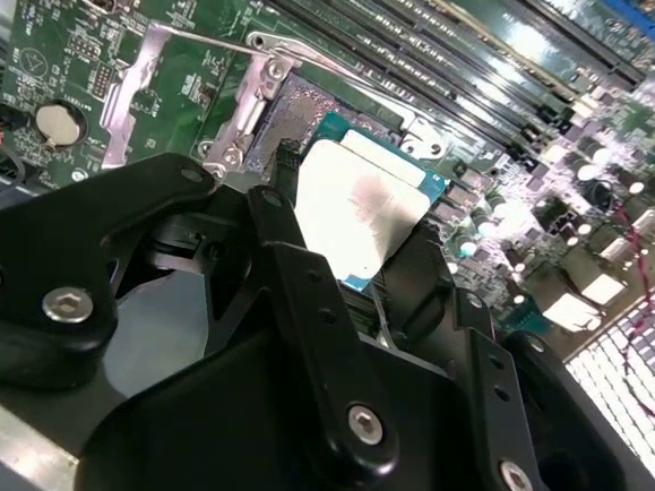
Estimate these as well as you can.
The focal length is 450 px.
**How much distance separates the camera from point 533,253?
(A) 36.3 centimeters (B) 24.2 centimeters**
B

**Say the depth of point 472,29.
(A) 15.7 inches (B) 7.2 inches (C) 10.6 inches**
B

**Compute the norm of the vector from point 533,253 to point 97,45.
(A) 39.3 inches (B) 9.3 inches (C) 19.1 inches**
B

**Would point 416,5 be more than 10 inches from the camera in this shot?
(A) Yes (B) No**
B

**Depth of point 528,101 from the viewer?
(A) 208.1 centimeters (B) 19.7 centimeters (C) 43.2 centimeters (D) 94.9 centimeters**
B

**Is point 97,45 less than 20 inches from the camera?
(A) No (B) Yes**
B

